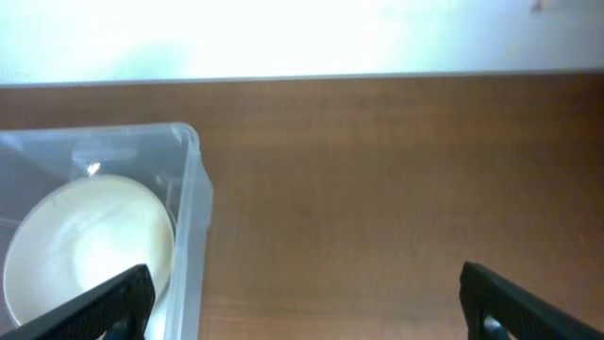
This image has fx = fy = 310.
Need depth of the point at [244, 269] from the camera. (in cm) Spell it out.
forty-four centimetres
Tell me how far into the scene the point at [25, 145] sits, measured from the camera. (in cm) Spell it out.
thirty-nine centimetres
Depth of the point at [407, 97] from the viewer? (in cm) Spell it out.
fifty-six centimetres
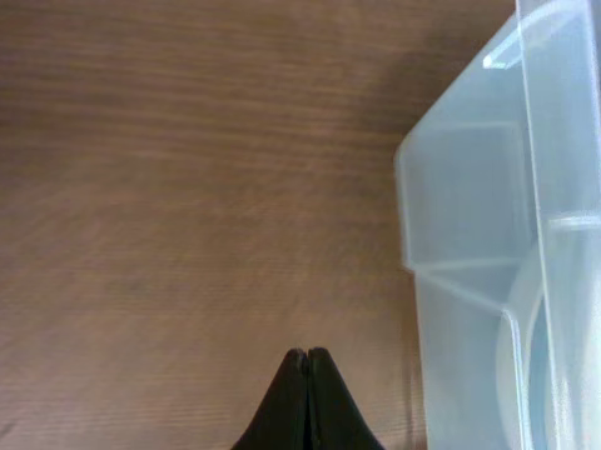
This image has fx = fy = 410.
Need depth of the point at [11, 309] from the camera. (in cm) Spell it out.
nineteen centimetres
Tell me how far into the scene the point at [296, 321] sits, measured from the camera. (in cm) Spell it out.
twenty centimetres
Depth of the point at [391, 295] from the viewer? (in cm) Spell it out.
twenty-one centimetres
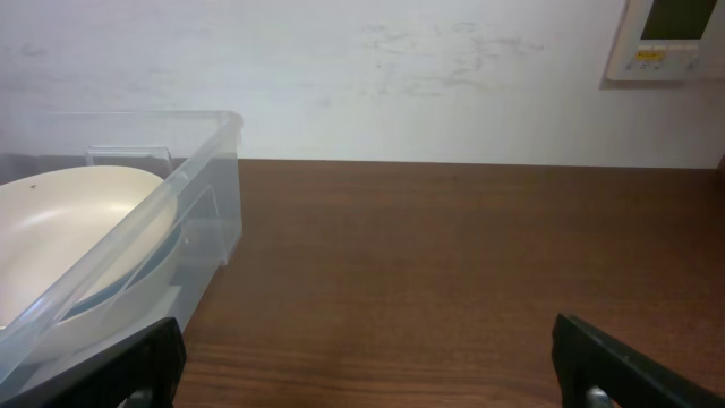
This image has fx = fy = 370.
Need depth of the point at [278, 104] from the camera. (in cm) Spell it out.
fifty-nine centimetres
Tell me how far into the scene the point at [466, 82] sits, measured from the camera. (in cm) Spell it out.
fifty-six centimetres
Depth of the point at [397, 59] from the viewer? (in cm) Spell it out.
fifty-five centimetres
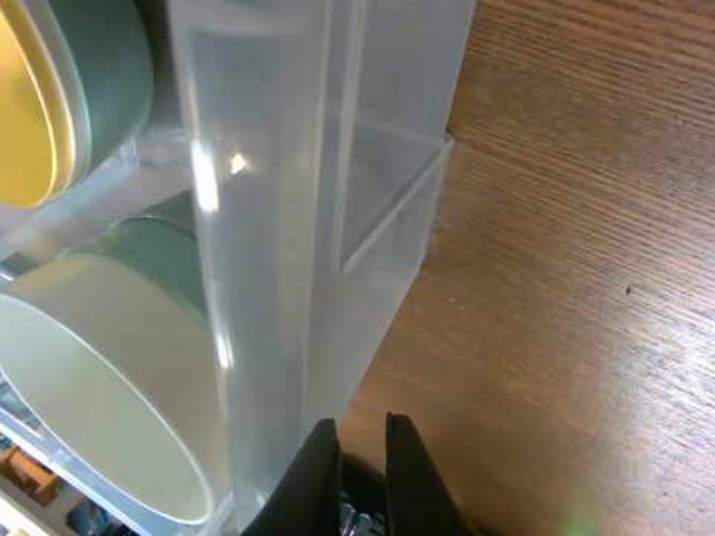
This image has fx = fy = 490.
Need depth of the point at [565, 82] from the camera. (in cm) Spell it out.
fifteen centimetres
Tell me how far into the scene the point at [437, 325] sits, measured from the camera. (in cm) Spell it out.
twenty-three centimetres
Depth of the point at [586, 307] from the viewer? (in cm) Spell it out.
nineteen centimetres
